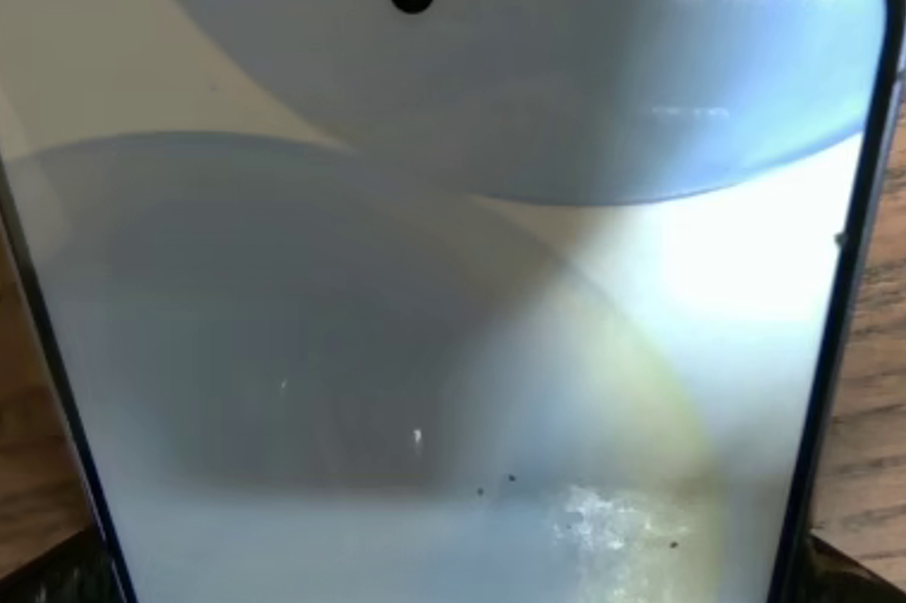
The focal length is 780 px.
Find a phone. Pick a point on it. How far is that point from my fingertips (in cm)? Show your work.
Where the fingertips would meet: at (456, 568), depth ≈ 9.5 cm
Phone: at (438, 161), depth ≈ 6.1 cm
Ahead = object depth − fingertip depth = 6.1 − 9.5 = -3.4 cm
Right of the fingertips ≈ -0.1 cm
Down from the fingertips ≈ -4.4 cm
Straight-line distance = √(ahead² + right² + down²) = √((-3.4)² + (-0.1)² + (-4.4)²) = 5.6 cm
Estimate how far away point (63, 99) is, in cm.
6.1
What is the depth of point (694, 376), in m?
0.070
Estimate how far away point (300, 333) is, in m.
0.069
